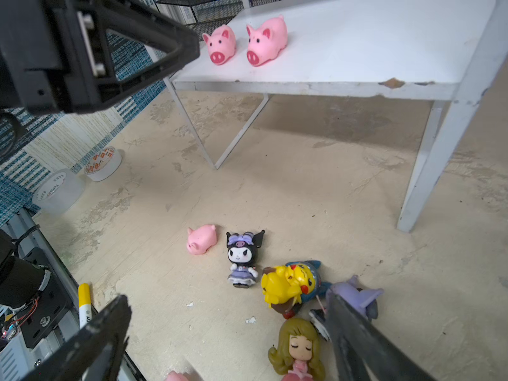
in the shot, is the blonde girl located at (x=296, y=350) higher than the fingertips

No

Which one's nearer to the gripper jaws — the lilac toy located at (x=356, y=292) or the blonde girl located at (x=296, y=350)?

The blonde girl

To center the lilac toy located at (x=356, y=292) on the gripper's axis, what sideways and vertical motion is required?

Right 0.115 m, down 0.075 m

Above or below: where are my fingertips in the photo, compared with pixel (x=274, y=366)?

Above

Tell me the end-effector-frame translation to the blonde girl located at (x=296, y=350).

Right 0.060 m, down 0.110 m, forward 0.043 m

